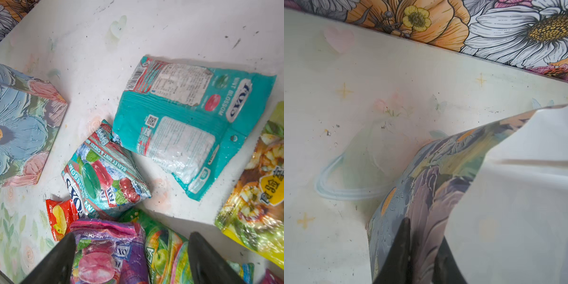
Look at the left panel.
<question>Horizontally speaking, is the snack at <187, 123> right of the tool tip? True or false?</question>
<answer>true</answer>
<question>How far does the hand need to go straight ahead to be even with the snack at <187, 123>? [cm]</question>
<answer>About 9.3 centimetres.</answer>
